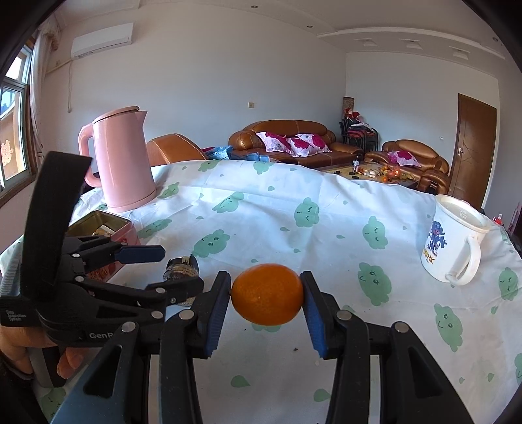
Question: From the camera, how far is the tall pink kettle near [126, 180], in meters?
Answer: About 0.356m.

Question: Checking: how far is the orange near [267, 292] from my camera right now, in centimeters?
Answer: About 9.4cm.

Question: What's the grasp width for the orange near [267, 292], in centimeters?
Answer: About 3.7cm.

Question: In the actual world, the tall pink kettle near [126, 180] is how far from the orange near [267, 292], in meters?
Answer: About 0.420m.

